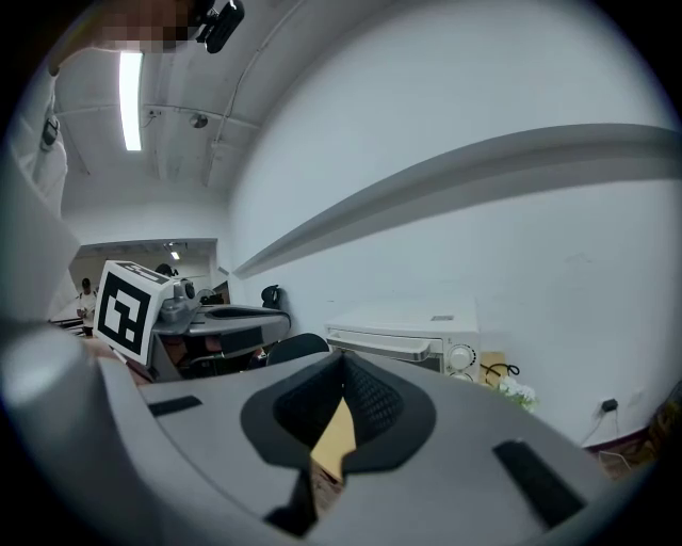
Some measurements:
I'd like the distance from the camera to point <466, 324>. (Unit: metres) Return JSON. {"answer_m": 0.27}
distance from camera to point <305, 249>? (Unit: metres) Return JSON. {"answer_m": 1.21}
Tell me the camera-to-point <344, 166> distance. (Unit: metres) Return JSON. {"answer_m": 0.72}
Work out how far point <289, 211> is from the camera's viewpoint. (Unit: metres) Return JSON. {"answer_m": 1.08}
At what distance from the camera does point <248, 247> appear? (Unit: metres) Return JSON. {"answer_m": 1.78}
